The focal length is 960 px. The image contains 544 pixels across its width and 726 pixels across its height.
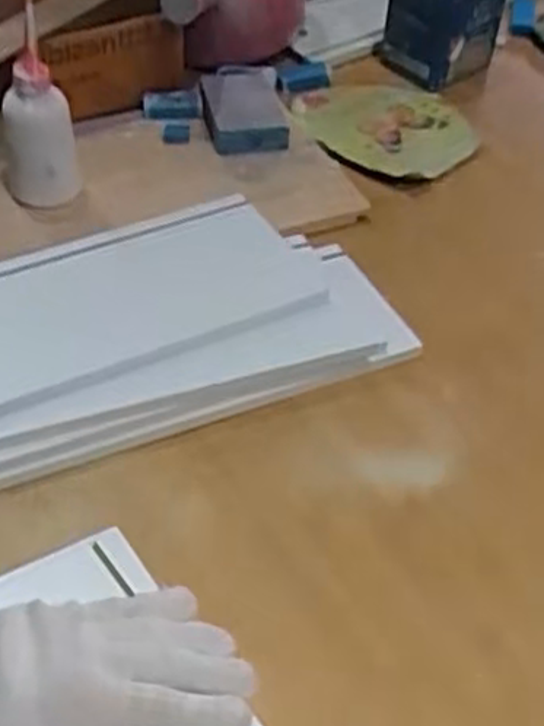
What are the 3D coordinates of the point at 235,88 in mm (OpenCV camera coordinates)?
(-37, -271, 1021)

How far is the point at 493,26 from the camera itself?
1.075m

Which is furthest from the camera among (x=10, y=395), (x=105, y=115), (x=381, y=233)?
(x=105, y=115)

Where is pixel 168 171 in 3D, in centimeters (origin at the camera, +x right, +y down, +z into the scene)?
(-10.5, -18.8, 100.4)

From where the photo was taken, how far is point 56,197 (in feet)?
2.993

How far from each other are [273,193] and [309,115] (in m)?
0.173

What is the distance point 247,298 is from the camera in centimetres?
76.5

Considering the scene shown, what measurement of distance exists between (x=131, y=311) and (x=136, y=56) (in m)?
0.402

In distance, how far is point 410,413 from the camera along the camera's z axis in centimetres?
75.2

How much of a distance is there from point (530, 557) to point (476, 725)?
14.1 centimetres

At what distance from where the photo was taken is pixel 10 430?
26.58 inches

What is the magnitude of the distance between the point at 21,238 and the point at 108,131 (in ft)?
0.567

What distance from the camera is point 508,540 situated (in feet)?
2.170

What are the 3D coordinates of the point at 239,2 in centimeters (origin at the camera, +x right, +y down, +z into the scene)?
(-3.5, -37.3, 108.2)

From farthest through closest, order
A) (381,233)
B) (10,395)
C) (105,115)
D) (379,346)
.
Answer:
(105,115) > (381,233) > (379,346) > (10,395)

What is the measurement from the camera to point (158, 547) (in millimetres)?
646

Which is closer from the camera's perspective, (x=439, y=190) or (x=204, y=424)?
(x=204, y=424)

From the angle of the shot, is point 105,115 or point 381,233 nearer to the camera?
point 381,233

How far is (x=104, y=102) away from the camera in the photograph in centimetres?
103.8

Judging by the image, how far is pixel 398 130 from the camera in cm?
104.7

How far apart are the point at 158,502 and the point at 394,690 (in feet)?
0.711

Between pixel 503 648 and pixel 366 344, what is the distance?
270 millimetres

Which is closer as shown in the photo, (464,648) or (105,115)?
(464,648)
